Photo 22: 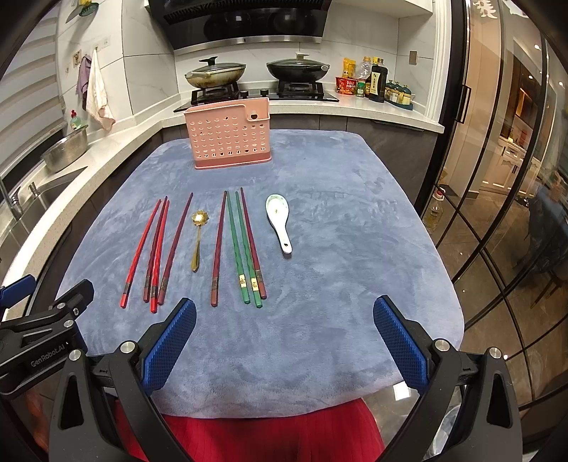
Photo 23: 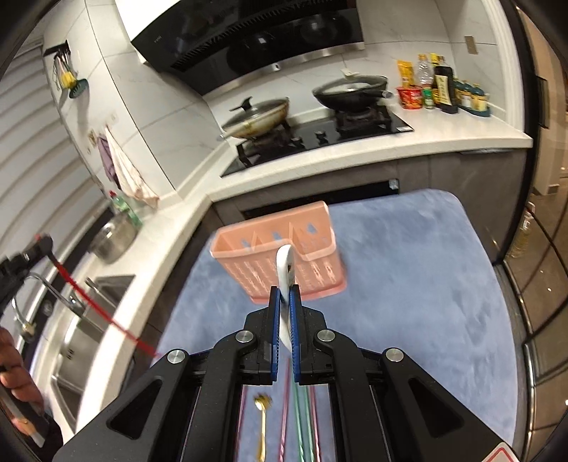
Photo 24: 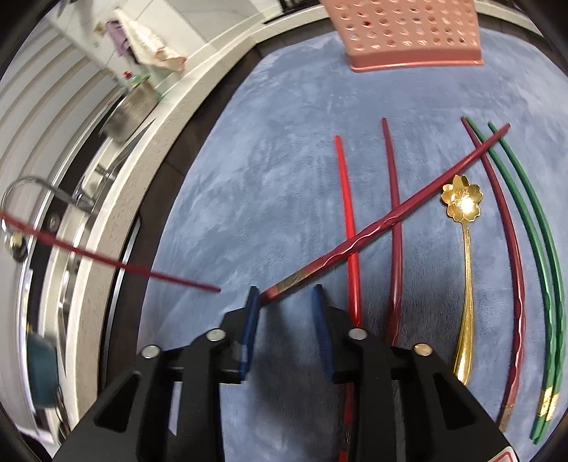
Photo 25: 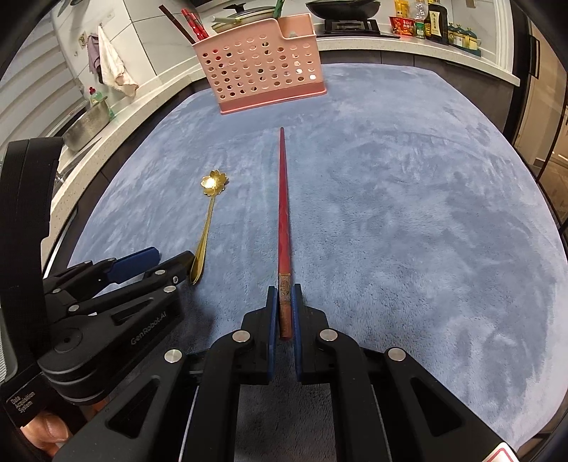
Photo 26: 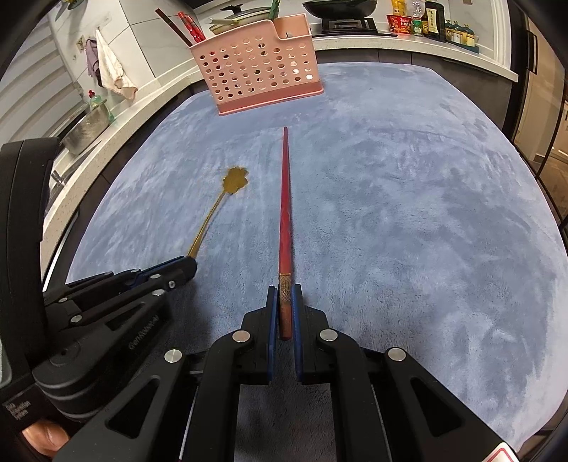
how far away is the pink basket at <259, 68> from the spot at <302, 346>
The estimated distance from the pink basket at <259, 68> to the spot at <302, 346> is 351 mm.

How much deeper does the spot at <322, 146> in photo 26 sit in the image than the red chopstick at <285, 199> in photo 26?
Seen from the camera, the spot at <322, 146> in photo 26 lies further off than the red chopstick at <285, 199> in photo 26 by about 35 mm.

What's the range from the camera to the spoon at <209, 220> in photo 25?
The picture puts the spoon at <209, 220> in photo 25 at a depth of 191 mm.

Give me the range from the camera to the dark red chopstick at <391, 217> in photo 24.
The picture puts the dark red chopstick at <391, 217> in photo 24 at a depth of 117 mm.

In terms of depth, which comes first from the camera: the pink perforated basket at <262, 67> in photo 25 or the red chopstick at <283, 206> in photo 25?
Of the pink perforated basket at <262, 67> in photo 25 and the red chopstick at <283, 206> in photo 25, the lower depth value goes to the red chopstick.

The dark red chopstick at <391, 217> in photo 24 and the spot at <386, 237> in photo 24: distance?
The spot at <386, 237> in photo 24 lies at a distance from the dark red chopstick at <391, 217> in photo 24 of about 12 mm.

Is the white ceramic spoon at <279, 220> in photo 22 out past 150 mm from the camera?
yes

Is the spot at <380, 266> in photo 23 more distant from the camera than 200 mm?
yes

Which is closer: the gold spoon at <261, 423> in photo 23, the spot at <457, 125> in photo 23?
Measured from the camera, the closer of the gold spoon at <261, 423> in photo 23 and the spot at <457, 125> in photo 23 is the gold spoon at <261, 423> in photo 23.

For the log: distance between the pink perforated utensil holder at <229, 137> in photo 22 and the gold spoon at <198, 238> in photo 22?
Taking depth into account, the pink perforated utensil holder at <229, 137> in photo 22 and the gold spoon at <198, 238> in photo 22 are 245 mm apart.

